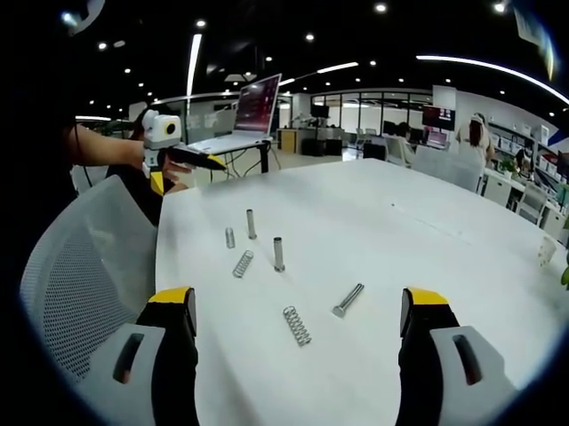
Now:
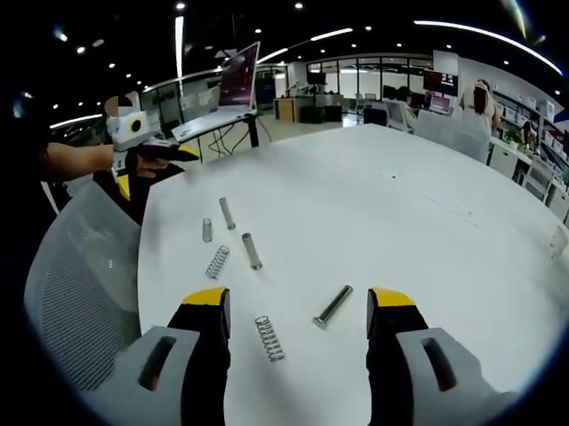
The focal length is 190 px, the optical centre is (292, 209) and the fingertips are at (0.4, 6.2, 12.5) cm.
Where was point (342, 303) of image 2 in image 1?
[355, 298]
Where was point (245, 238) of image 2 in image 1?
[276, 241]
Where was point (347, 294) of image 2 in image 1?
[359, 290]
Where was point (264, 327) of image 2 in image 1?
[291, 316]
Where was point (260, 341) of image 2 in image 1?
[288, 328]
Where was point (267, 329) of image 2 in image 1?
[294, 318]
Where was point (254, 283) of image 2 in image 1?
[279, 282]
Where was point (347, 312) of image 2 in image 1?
[360, 305]
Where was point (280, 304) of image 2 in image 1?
[303, 298]
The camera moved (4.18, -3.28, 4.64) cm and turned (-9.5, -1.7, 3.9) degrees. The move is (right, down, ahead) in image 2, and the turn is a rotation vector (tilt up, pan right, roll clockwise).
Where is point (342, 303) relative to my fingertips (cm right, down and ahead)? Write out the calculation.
Same point in image 1: (355, 298)
Lens distortion: significant, but it mostly cancels in the depth
Without the rotation = (355, 298) rotated by (9.5, 1.7, -3.9) degrees = (362, 258)
Parallax in y = 258 − 303 = -45 px
Pixels from centre = 258 − 209 = 49 px
Depth = (focal length × move down − pixels from centre × move ahead) / parallax = (190 × (-3.28) − 49 × 4.64) / (-45) = (-623.2 − 227.36) / (-45) = -850.56 / (-45) = 18.9 cm
Right of the camera ≈ 5.6 cm
Down from the camera ≈ 10.6 cm
Offset = (right, down, depth) − fingertips = (5.6, 10.6, 18.9) − (0.4, 6.2, 12.5) = (5.2, 4.4, 6.4) cm
Would the fingertips close on that exact spot? no
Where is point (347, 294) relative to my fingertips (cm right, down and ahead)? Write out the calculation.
Same point in image 1: (359, 290)
Lens distortion: significant, but it mostly cancels in the depth
Without the rotation = (359, 290) rotated by (9.5, 1.7, -3.9) degrees = (366, 251)
Parallax in y = 251 − 294 = -43 px
Pixels from centre = 251 − 209 = 42 px
Depth = (focal length × move down − pixels from centre × move ahead) / parallax = (190 × (-3.28) − 42 × 4.64) / (-43) = (-623.2 − 194.88) / (-43) = -818.08 / (-43) = 19.0 cm
Right of the camera ≈ 6.1 cm
Down from the camera ≈ 9.4 cm
Offset = (right, down, depth) − fingertips = (6.1, 9.4, 19.0) − (0.4, 6.2, 12.5) = (5.7, 3.2, 6.5) cm
Would the fingertips close on that exact spot? no
